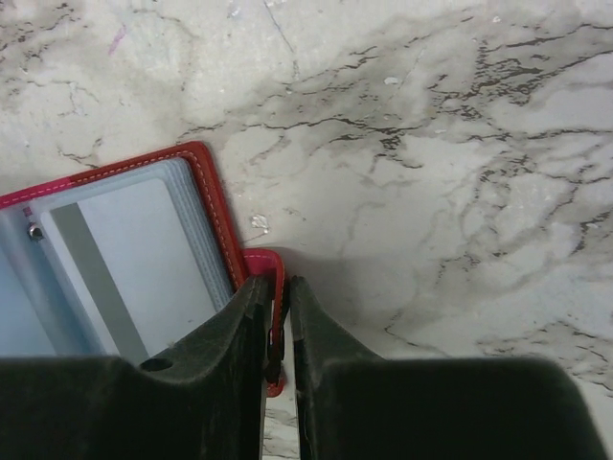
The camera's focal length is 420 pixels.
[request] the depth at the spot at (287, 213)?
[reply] It's 143 mm away.
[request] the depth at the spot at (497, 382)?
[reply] It's 33 mm away.
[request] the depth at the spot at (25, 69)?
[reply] It's 145 mm away.
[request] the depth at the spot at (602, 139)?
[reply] It's 116 mm away.
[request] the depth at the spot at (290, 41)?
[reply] It's 124 mm away.
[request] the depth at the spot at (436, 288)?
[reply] It's 141 mm away.
